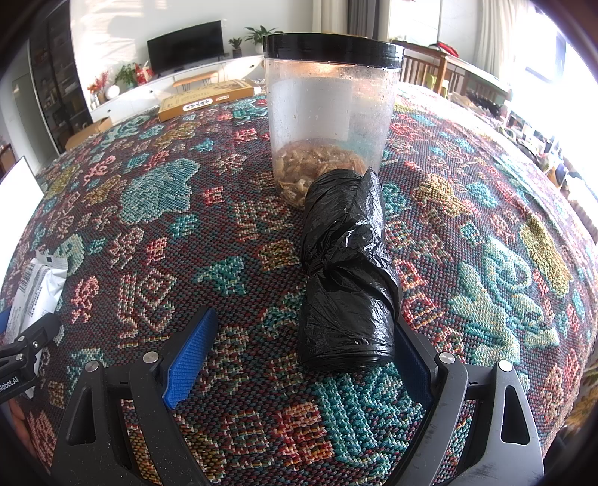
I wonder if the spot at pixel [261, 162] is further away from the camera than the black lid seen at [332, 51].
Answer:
yes
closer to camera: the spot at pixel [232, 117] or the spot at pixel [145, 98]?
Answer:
the spot at pixel [232, 117]
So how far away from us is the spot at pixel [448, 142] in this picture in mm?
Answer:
258 mm
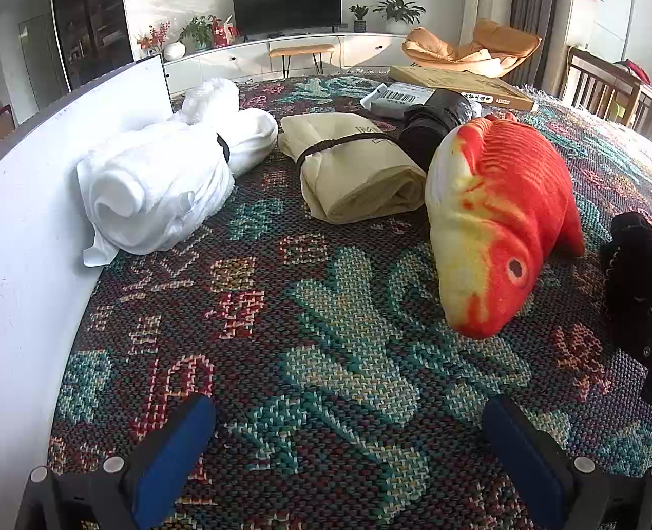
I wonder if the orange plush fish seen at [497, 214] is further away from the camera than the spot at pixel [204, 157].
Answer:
no
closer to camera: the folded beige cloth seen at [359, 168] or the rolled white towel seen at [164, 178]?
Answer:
the rolled white towel
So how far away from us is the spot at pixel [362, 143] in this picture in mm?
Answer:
179 mm
